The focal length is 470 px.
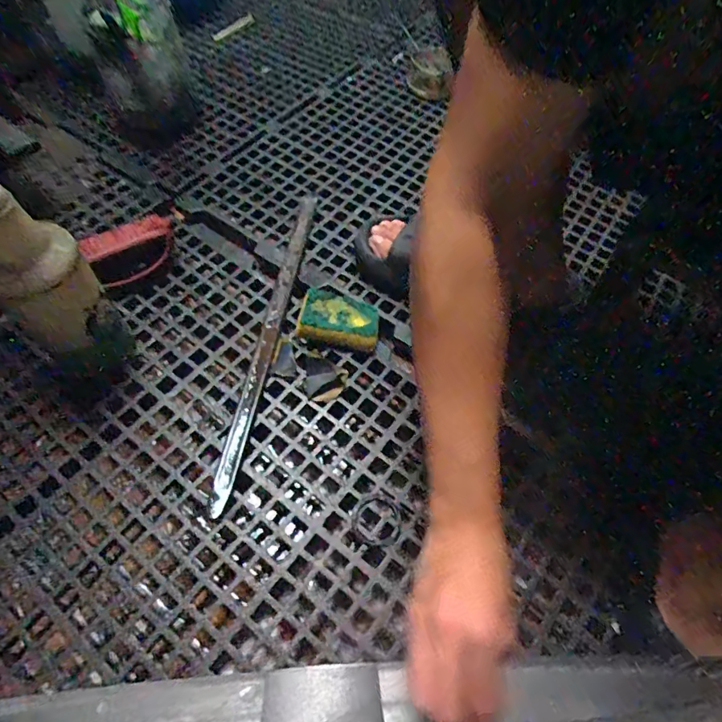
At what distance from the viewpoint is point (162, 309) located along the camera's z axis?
59.2 cm

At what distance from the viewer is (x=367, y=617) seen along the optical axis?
428mm

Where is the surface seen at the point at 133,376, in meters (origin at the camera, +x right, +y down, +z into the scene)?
(-0.263, 0.018, 0.539)

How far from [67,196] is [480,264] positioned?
2.032ft

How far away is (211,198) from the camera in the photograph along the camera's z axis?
0.70 m

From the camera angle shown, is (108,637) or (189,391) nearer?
(108,637)

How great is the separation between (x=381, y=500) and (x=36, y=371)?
38.5 cm

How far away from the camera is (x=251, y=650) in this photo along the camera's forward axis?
1.343 ft

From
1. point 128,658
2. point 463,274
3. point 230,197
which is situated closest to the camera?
point 463,274

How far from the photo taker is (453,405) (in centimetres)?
37.1

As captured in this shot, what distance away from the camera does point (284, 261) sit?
0.64 metres

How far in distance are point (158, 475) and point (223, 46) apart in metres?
0.82

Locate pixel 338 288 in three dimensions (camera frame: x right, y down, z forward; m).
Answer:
(-0.031, -0.099, 0.635)

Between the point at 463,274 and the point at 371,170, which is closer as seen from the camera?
the point at 463,274

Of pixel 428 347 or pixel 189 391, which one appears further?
pixel 189 391

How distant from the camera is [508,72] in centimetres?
29.7

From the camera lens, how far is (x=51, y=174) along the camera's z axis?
68.3cm

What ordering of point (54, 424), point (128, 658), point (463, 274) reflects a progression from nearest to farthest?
point (463, 274) → point (128, 658) → point (54, 424)

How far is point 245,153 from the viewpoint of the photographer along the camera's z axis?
755mm

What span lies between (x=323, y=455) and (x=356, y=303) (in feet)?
0.67

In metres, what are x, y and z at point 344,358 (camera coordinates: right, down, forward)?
(-0.020, -0.003, 0.568)

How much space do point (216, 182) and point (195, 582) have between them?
1.832 ft

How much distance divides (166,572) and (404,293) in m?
0.43
